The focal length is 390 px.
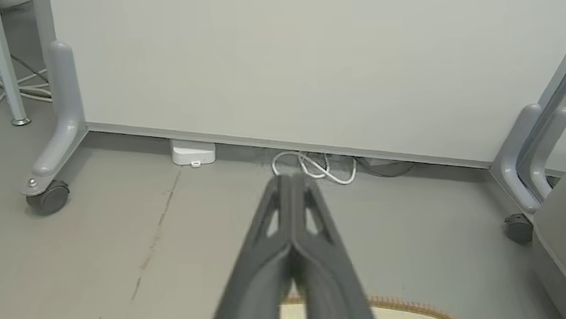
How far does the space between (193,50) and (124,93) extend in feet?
0.56

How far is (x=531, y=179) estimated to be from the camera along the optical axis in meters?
0.88

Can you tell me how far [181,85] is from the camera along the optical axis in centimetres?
75.3

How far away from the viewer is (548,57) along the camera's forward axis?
0.73 m

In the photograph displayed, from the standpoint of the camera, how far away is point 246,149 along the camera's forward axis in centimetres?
92.9

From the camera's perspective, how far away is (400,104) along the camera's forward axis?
2.591ft

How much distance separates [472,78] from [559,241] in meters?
0.34

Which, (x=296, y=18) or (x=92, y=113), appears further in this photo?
(x=92, y=113)

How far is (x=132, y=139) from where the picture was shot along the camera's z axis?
900mm

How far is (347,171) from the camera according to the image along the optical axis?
91.3 centimetres

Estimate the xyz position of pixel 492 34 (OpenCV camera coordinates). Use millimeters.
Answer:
(399, -237, 700)

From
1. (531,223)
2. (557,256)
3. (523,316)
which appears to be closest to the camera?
(557,256)

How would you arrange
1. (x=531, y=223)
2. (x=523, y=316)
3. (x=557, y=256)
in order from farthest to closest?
(x=531, y=223) > (x=523, y=316) > (x=557, y=256)

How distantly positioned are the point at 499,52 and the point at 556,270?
1.351 feet

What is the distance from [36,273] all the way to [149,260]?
0.17 m

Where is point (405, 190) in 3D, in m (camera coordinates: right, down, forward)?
(0.288, 0.073, 0.883)

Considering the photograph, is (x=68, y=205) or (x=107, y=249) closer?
(x=107, y=249)

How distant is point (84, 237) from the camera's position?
666 millimetres

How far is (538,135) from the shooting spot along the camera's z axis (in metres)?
0.85

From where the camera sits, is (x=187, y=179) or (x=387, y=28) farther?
(x=187, y=179)

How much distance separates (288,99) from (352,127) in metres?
0.16

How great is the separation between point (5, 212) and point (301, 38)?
61.4 centimetres

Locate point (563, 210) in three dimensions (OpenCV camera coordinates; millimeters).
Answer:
(461, 84, 597)
